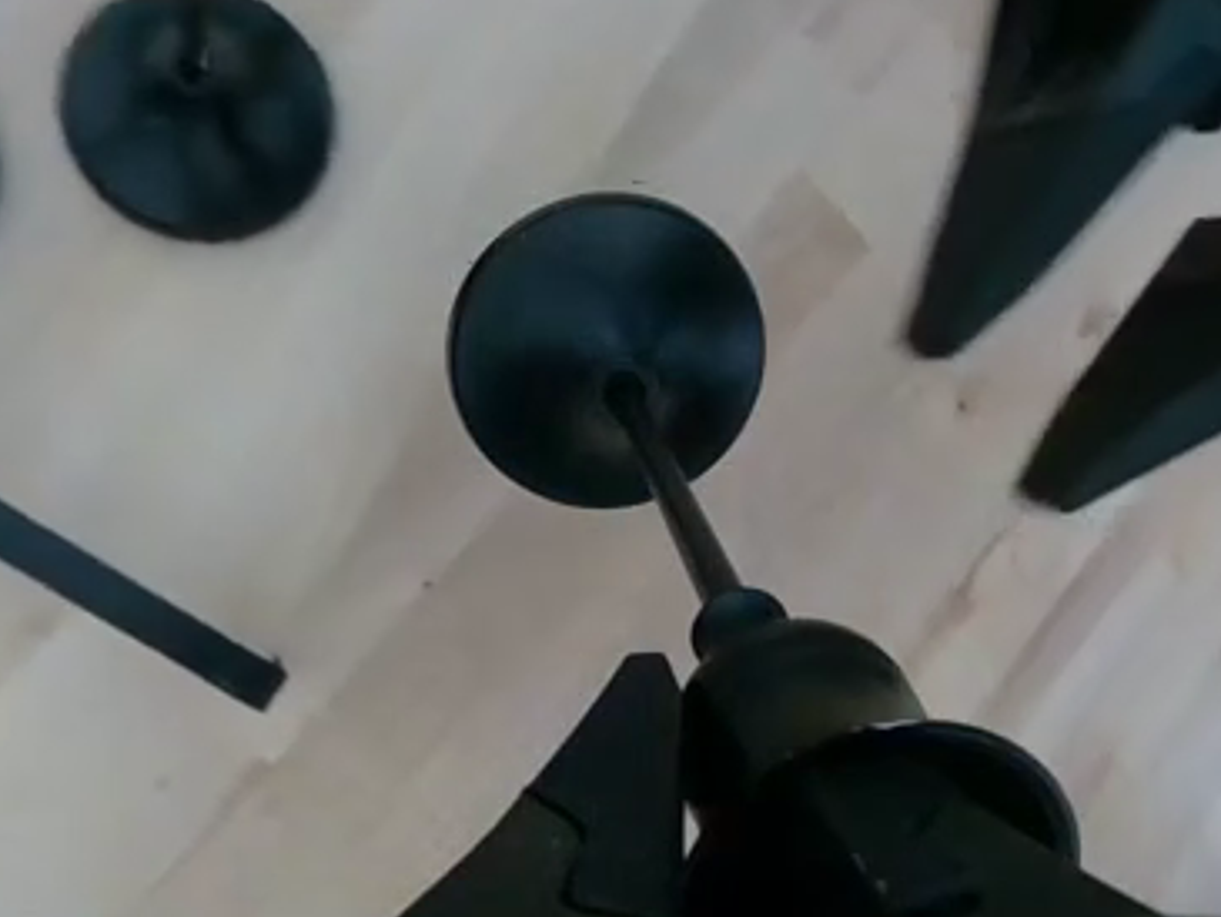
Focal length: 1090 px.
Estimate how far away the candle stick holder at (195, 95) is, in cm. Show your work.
Physical span ≈ 6.6 cm
Opposite edges: (117, 2), (280, 223)
Span in the image = √((280 - 117)² + (223 - 2)²) = 275 px
Distance from the camera = focal length × physical span / span in the image = 1090 × 6.6 / 275 = 26.2 cm
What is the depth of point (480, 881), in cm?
6.3
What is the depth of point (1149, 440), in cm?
15.4
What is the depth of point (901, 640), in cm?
50.3
